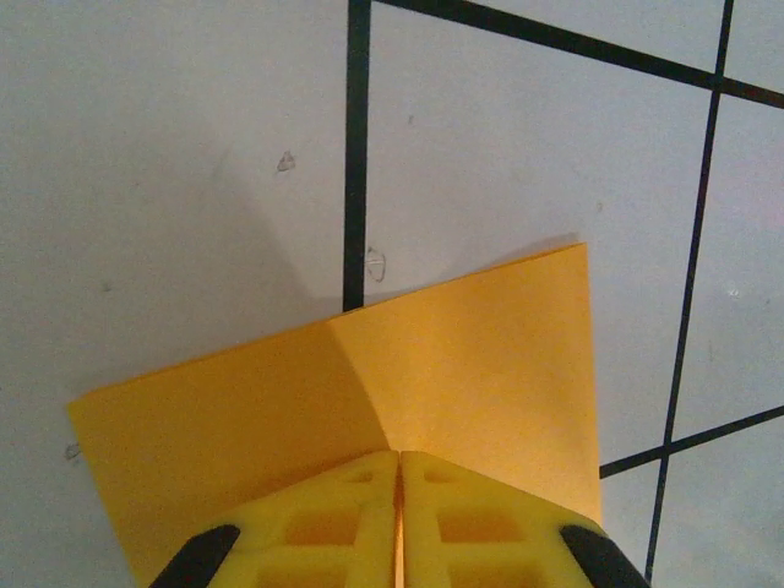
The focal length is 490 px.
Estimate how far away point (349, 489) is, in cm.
7.4
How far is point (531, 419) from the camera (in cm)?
10.7
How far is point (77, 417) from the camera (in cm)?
6.6
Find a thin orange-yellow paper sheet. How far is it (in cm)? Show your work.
Pixel: (467, 370)
Endpoints: (109, 514), (593, 380)
Apparent size = sqrt((593 - 109)**2 + (514 - 380)**2) = 502 px
True size ~ 10.1 cm
Distance = focal length * true size / apparent size = 490 * 10.1 / 502 = 9.9 cm
